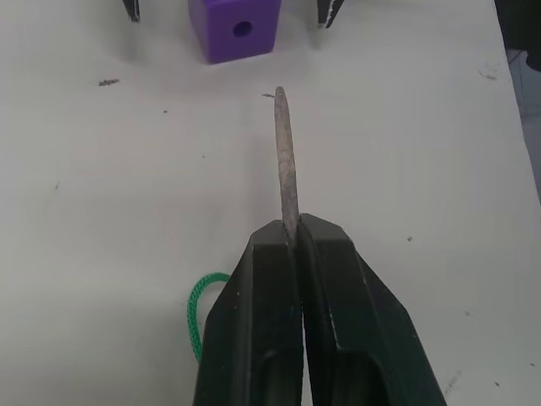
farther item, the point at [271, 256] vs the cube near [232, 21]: the cube near [232, 21]
